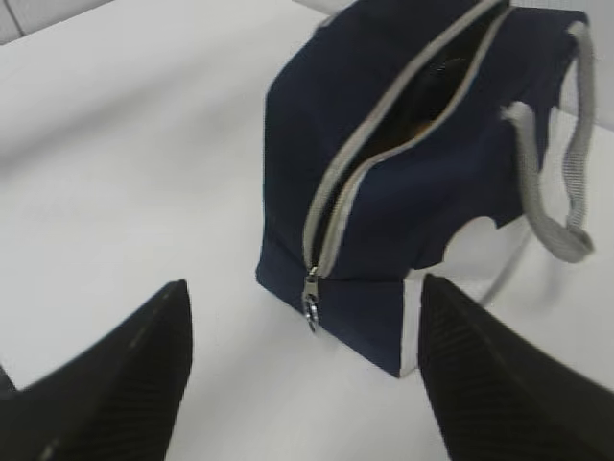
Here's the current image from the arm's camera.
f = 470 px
[INFO] tool tip to the zipper slider near (x=310, y=293) along axis: 6.1 inches
